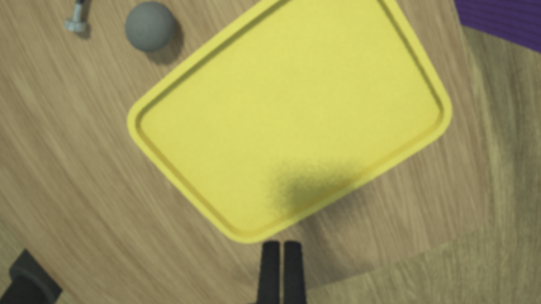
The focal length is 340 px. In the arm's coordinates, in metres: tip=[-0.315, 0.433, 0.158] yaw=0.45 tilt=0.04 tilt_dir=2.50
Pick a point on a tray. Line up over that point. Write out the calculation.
Tray: pixel (294, 101)
Going straight down, the gripper lands at: (287, 101)
Offset right in the picture ~ 0.005 m
Offset up in the picture ~ 0.000 m
Picture right, in the arm's axes = (cos(yaw), sin(yaw)) = (cos(0.45), sin(0.45)) = (0.900, 0.435)
Picture up, in the arm's axes = (-sin(yaw), cos(yaw)) = (-0.435, 0.900)
Move = offset right * picture right + offset up * picture up = 0.005 * (0.900, 0.435) + 0.000 * (-0.435, 0.900) = (0.005, 0.002) m
New position = tip + move = (-0.315, 0.433) + (0.005, 0.002) = (-0.310, 0.435) m
Length of the move = sqrt(0.005**2 + 0.002**2) = 0.005 m
Lined up before moving (within 0.02 m)? 0.005 < 0.02, so yes
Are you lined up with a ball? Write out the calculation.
Ball: pixel (150, 27)
Going straight down, the gripper lands at: (287, 101)
Offset right in the picture ~ -0.094 m
Offset up in the picture ~ 0.065 m
Picture right, in the arm's axes = (cos(yaw), sin(yaw)) = (cos(0.45), sin(0.45)) = (0.900, 0.435)
Picture up, in the arm's axes = (-sin(yaw), cos(yaw)) = (-0.435, 0.900)
Move = offset right * picture right + offset up * picture up = -0.094 * (0.900, 0.435) + 0.065 * (-0.435, 0.900) = (-0.113, 0.018) m
New position = tip + move = (-0.315, 0.433) + (-0.113, 0.018) = (-0.428, 0.451) m
Length of the move = sqrt((-0.113)**2 + 0.018**2) = 0.114 m
Lined up (within 0.02 m)? 0.114 >= 0.02, so no
